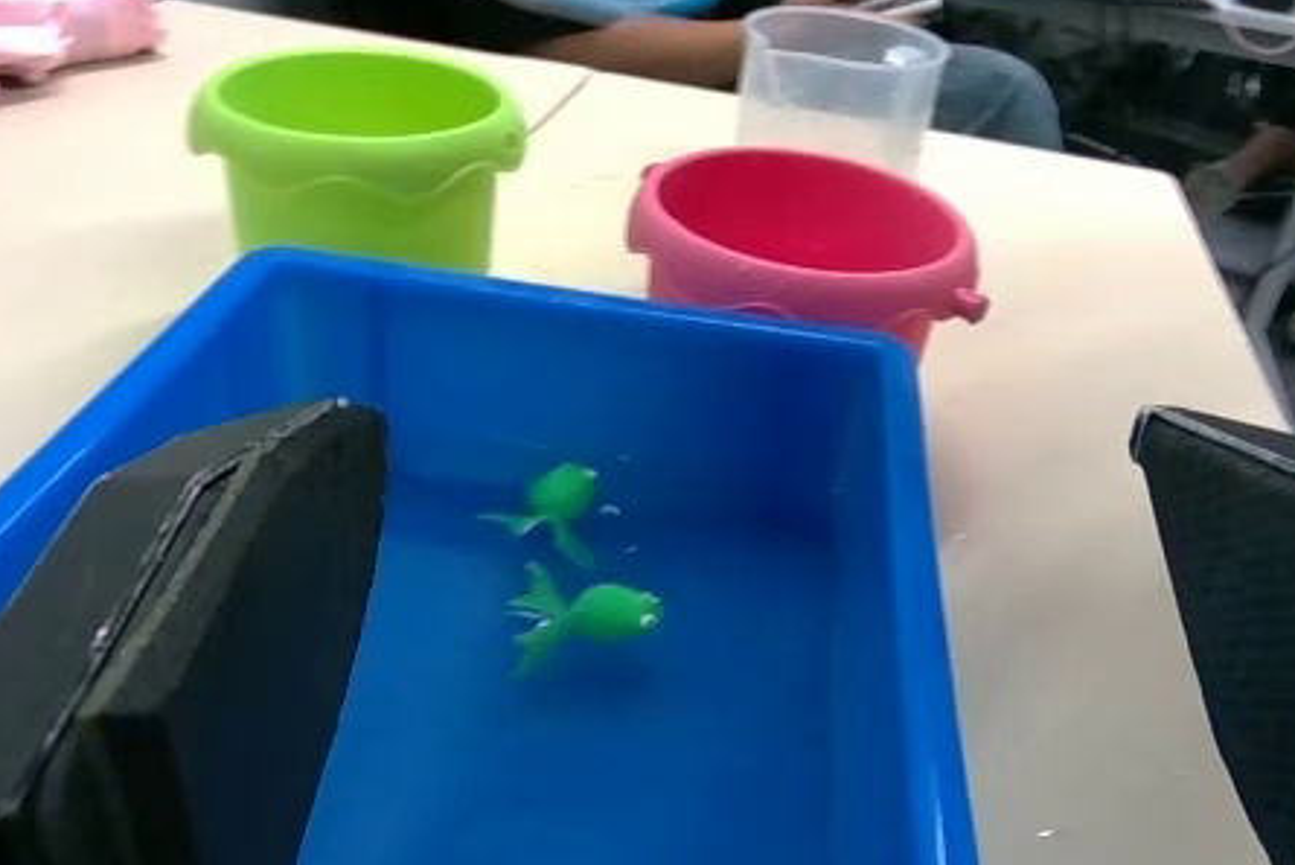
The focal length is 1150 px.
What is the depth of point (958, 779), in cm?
19.2
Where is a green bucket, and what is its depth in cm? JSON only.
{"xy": [373, 152], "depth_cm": 37.0}
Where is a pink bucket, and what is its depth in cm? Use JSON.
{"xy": [827, 240], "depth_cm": 42.0}
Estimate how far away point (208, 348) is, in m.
0.289
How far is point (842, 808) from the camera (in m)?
0.243
